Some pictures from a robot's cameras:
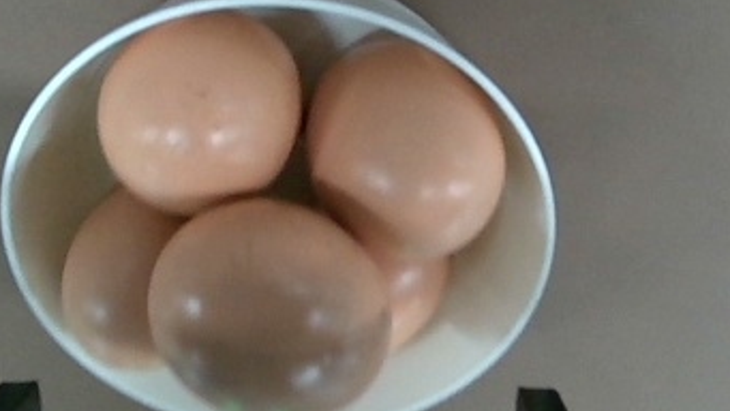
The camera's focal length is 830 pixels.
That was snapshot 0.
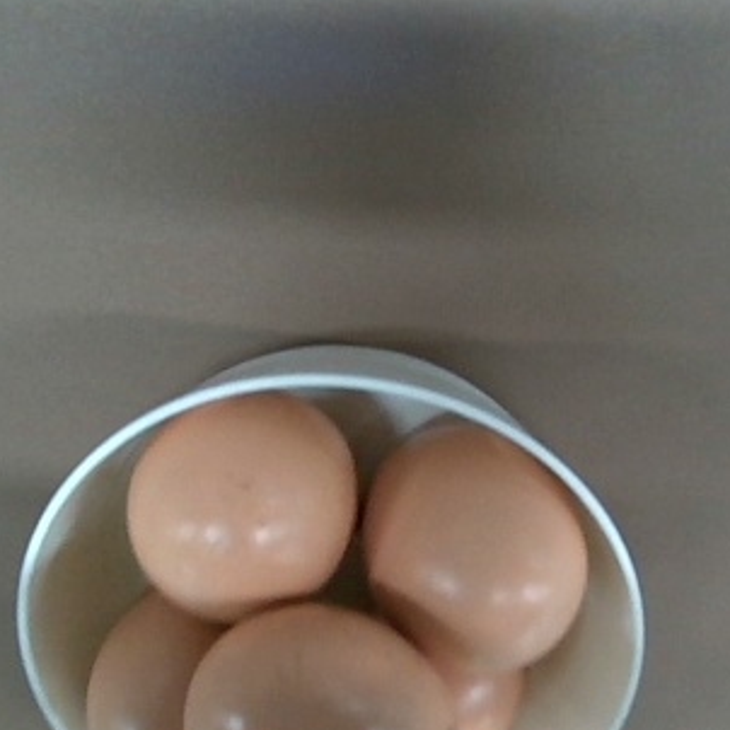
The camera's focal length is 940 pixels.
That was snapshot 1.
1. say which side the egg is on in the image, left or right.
left
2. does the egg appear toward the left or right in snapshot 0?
left
